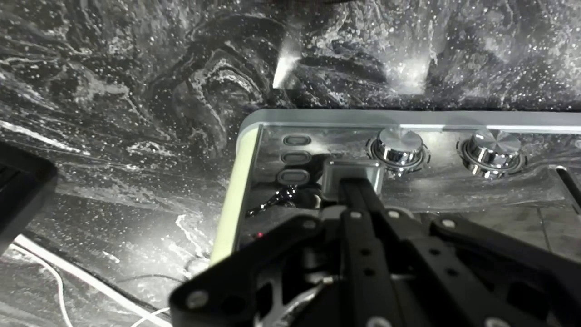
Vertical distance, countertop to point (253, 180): 3.2 in.
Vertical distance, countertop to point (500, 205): 3.5 in.
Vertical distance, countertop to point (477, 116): 0.6 in.
